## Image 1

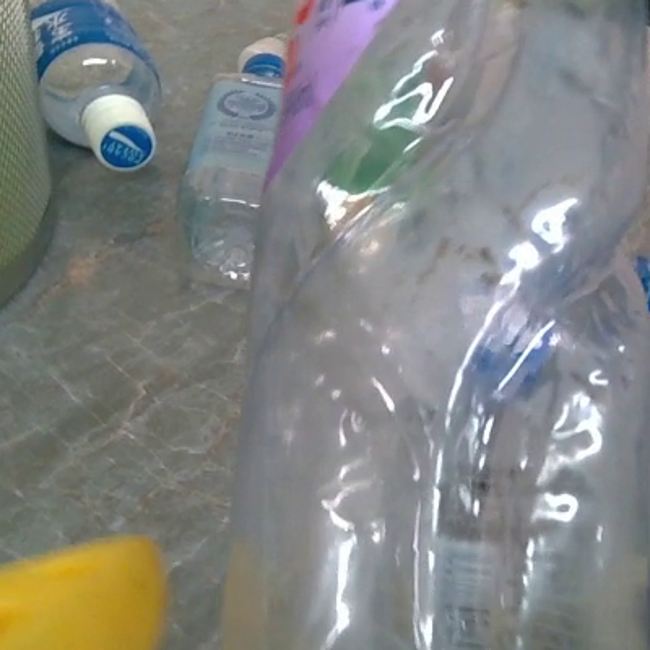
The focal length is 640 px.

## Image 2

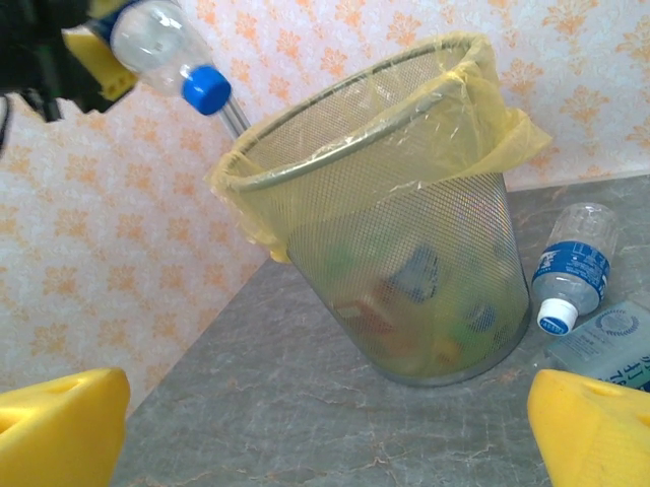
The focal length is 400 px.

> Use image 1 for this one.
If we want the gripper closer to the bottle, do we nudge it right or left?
left
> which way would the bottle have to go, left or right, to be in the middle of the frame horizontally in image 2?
left
